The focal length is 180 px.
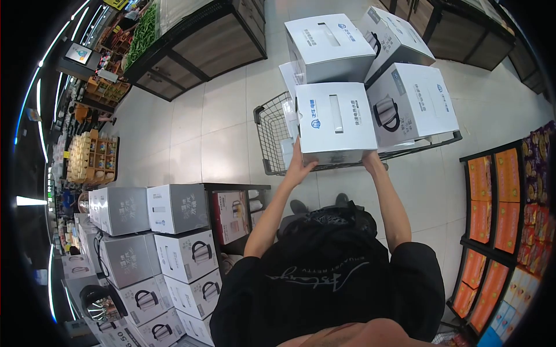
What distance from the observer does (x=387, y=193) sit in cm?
42.7

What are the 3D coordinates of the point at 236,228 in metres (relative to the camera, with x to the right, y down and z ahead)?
(-0.296, 0.305, 0.951)

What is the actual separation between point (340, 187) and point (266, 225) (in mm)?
1129

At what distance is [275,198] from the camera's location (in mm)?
529

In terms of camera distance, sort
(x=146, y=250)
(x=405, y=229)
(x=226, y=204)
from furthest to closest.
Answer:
(x=226, y=204) → (x=146, y=250) → (x=405, y=229)

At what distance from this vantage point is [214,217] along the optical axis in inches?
30.76

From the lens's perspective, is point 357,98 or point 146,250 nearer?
point 357,98

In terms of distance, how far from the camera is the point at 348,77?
0.42 metres

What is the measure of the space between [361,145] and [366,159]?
0.408ft

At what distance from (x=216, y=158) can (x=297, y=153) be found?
1528mm

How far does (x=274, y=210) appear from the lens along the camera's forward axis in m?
0.51

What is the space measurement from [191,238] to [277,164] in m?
0.60

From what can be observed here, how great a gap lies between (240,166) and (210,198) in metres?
0.99

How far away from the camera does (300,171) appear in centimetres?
53.9

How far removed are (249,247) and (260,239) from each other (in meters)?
0.04

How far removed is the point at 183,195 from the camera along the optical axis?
2.006 ft

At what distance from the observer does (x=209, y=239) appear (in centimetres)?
69.1

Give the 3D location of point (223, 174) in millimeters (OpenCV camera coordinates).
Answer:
(-673, -4, 1776)

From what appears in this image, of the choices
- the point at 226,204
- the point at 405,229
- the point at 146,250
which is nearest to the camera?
the point at 405,229

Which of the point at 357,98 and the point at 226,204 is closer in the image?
the point at 357,98

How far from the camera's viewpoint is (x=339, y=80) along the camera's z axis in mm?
420

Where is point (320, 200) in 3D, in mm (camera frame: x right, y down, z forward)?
(269, 214, 1482)
